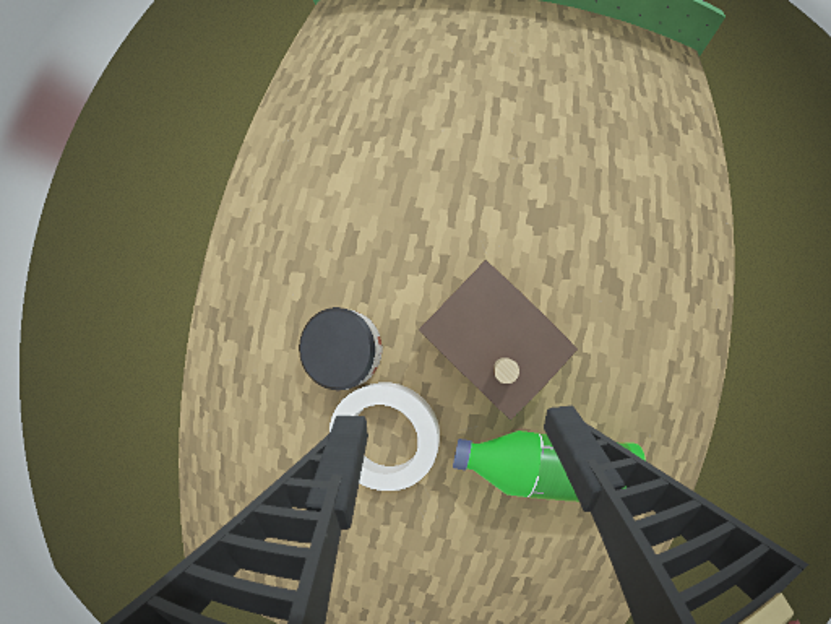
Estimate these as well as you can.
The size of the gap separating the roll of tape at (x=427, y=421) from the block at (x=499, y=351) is 5.3 cm.
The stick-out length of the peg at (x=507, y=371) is 2.0 cm.
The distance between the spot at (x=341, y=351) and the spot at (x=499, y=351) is 15.3 cm.
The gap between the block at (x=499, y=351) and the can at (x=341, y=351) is 4.9 cm.
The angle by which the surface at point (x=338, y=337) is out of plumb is 90 degrees.
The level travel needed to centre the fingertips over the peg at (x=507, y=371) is 3.3 cm.
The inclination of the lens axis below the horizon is 80 degrees.
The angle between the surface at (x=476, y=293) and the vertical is 90 degrees.
